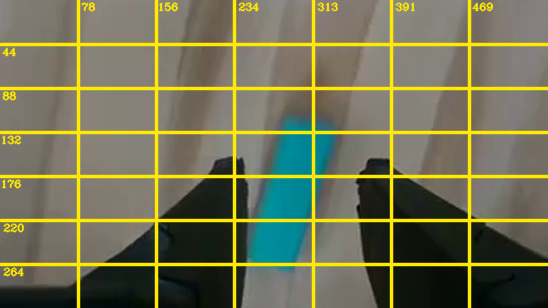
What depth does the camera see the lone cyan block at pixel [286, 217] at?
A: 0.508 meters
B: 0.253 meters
B
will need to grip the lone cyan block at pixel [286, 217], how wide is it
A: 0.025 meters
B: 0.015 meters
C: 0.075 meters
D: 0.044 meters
A
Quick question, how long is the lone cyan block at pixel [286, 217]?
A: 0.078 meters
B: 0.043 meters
A
